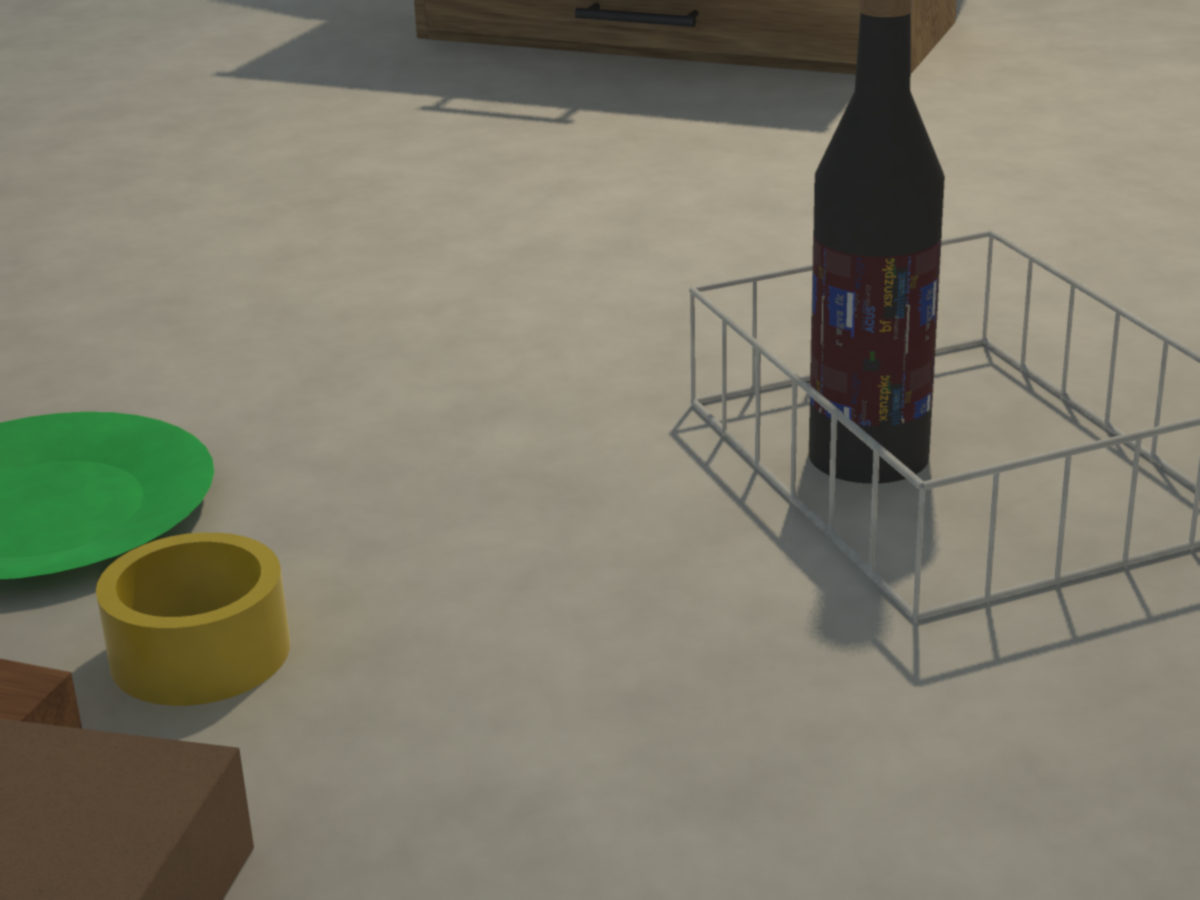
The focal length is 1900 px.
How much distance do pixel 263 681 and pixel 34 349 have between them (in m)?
0.495

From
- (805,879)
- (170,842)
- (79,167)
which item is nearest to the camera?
(170,842)

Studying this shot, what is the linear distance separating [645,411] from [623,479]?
0.312ft

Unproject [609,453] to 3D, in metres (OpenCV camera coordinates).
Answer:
(0.006, 0.002, 1.220)

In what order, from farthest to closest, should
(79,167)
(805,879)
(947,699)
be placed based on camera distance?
1. (79,167)
2. (947,699)
3. (805,879)

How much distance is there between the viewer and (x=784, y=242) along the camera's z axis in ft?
5.022

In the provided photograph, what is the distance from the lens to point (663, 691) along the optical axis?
98.5cm

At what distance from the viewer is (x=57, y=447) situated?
4.047 feet

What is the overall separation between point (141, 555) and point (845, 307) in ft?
1.405

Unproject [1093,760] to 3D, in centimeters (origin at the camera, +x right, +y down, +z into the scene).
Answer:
(23.9, 15.0, 92.2)

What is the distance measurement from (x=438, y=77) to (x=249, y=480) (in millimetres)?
865

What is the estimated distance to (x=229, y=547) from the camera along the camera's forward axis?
1039mm

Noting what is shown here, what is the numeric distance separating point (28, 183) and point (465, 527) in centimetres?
77.5

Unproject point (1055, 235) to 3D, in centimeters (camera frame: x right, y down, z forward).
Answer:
(36.5, -17.2, 152.5)

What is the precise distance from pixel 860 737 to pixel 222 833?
31.4 centimetres

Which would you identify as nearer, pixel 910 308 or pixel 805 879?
pixel 805 879

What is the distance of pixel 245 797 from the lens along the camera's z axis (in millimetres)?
868

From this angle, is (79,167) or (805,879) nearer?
(805,879)

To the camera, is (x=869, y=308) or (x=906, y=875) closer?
(x=906, y=875)

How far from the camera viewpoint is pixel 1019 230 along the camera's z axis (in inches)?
60.53

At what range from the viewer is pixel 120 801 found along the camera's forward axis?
0.824 m

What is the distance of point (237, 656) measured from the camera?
985mm

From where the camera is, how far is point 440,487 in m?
1.187
